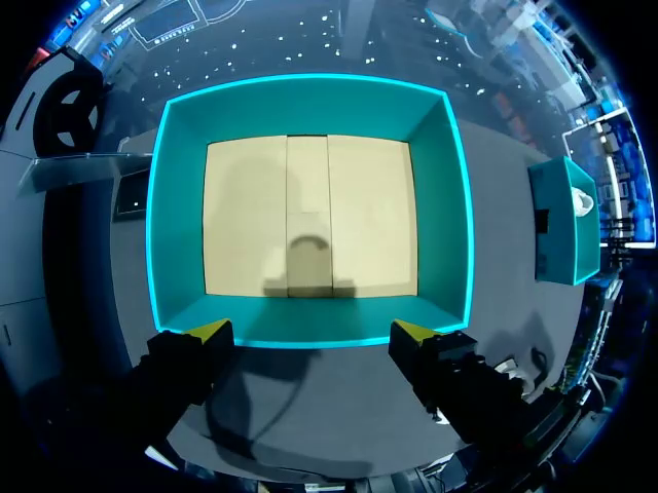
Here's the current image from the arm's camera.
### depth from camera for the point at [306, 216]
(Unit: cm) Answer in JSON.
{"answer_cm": 32.9}

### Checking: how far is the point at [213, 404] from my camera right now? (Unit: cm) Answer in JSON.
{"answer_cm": 33.2}

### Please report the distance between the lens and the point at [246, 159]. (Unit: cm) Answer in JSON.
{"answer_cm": 32.3}

